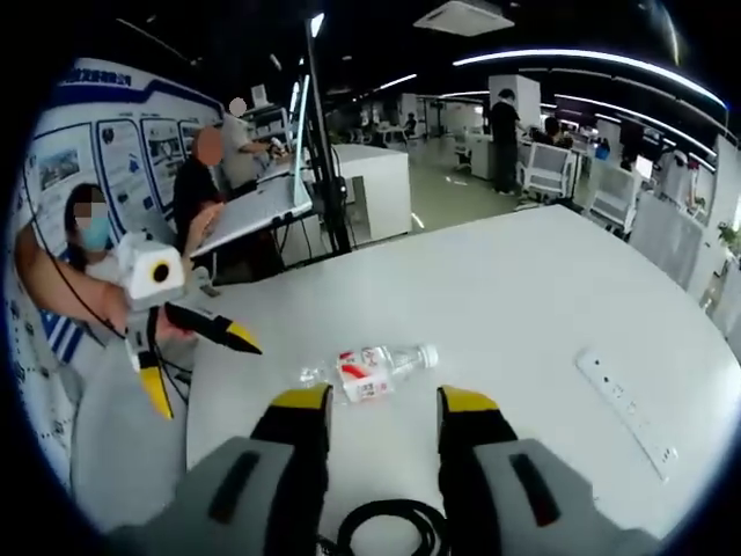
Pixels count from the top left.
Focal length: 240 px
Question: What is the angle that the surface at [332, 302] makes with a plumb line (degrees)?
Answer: 90

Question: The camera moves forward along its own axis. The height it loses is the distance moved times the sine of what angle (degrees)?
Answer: 36

